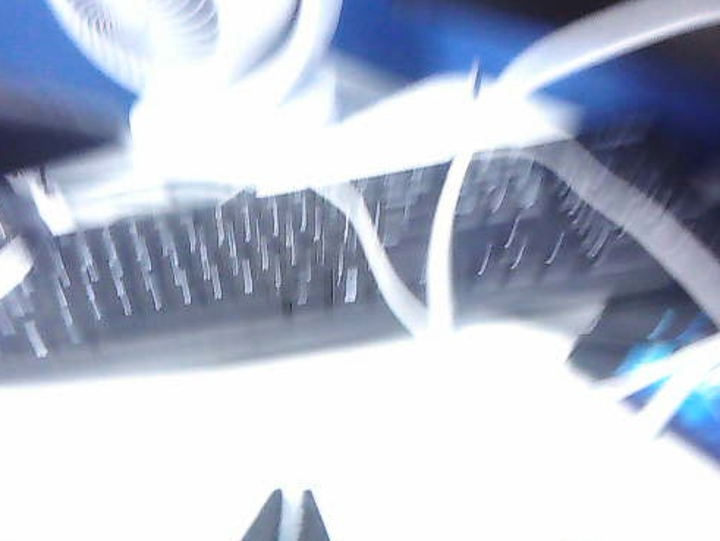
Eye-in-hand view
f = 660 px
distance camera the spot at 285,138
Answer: The camera is 21.8 in from the spot at 285,138.
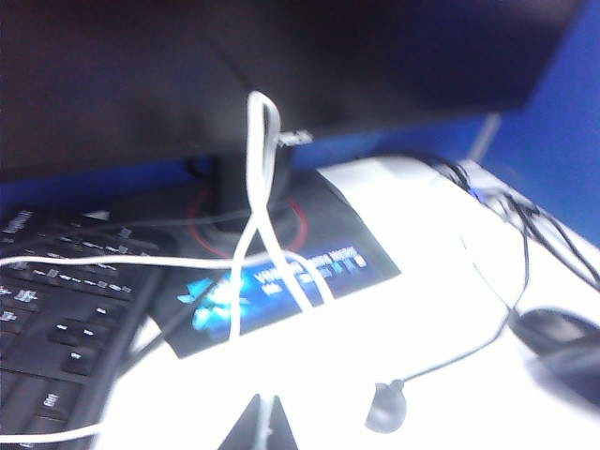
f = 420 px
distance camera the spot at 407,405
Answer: The camera is 11.8 in from the spot at 407,405.
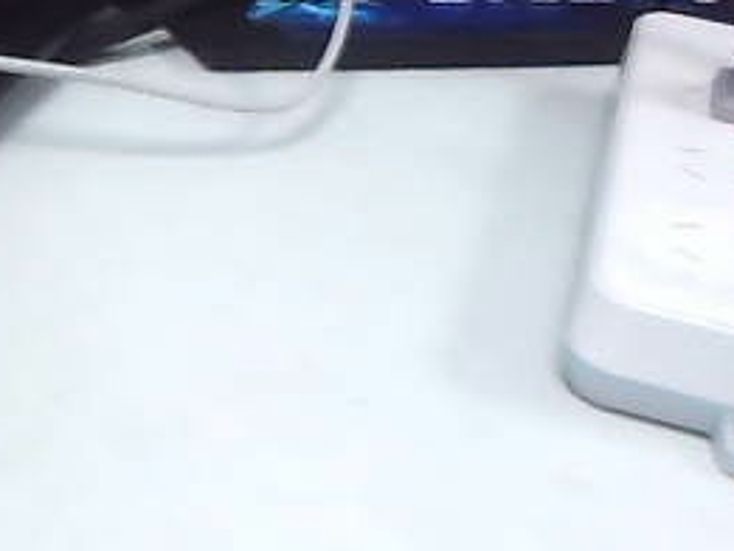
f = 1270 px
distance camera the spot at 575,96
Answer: The camera is 16.3 in from the spot at 575,96.
